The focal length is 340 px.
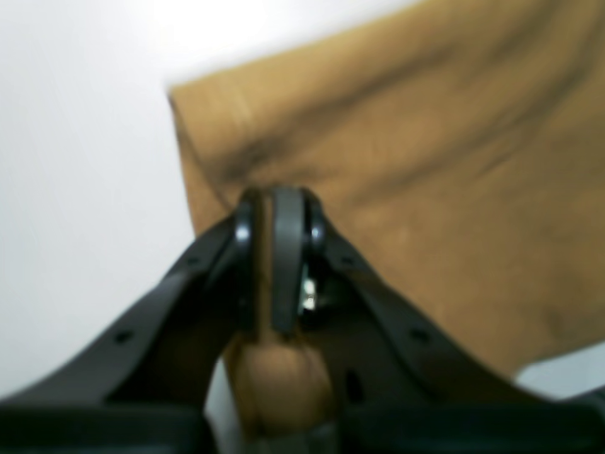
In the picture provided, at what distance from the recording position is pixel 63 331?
128 millimetres

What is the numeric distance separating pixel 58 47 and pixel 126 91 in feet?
0.089

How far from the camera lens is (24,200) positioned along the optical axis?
120mm

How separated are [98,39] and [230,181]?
0.220ft

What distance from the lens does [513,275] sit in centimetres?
14.5

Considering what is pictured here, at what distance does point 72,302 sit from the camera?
5.01 inches

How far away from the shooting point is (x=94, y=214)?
0.124 metres

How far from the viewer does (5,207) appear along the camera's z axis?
0.120 m

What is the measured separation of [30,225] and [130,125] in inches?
2.14

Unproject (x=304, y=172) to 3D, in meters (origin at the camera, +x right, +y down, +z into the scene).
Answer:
(0.000, -0.020, 0.124)

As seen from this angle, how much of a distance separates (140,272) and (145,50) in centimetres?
8.1

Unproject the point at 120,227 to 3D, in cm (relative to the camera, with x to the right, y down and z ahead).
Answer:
(-7.0, 0.0, 12.6)

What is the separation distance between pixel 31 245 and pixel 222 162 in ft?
0.269

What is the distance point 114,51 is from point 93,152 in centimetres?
3.6

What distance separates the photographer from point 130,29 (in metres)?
0.115

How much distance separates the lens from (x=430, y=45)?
0.126 metres

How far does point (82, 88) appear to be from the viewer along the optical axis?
0.116 meters

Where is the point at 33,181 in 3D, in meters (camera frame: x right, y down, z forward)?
(-0.101, -0.017, 0.120)
